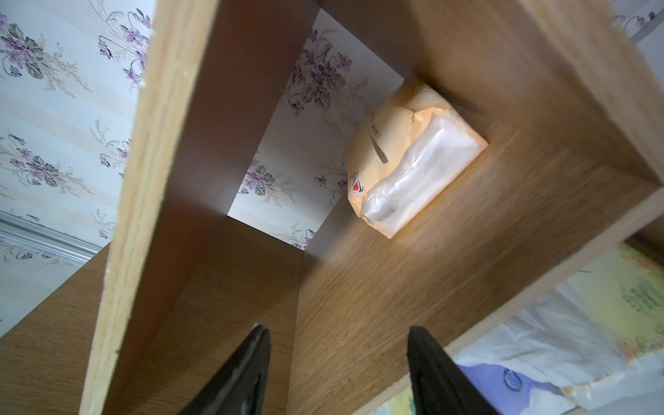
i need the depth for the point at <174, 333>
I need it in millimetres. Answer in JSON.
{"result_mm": 222}
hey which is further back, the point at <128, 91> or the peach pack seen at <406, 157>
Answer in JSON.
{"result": "point at <128, 91>"}
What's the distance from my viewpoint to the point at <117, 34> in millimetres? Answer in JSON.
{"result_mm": 342}
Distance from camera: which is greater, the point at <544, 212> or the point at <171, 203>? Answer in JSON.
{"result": "point at <544, 212>"}
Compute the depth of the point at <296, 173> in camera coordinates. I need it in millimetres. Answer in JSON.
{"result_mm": 451}
